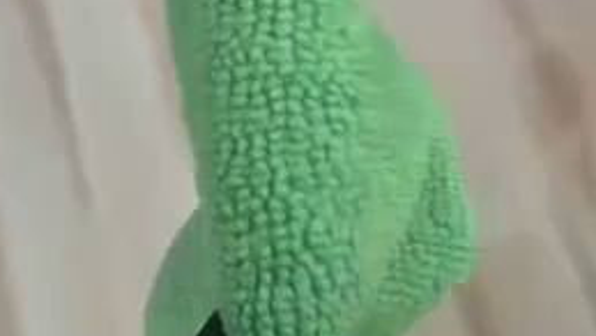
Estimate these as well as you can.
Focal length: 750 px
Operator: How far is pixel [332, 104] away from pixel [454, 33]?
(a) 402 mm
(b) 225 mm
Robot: b
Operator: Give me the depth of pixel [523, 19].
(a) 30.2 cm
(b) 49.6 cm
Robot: a
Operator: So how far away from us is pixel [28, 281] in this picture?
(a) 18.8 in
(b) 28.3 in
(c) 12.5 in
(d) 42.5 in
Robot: c
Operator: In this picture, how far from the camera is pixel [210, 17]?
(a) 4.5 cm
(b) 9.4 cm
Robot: b
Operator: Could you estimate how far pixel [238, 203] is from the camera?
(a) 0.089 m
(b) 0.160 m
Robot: a
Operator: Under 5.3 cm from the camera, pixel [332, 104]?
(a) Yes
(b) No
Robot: b
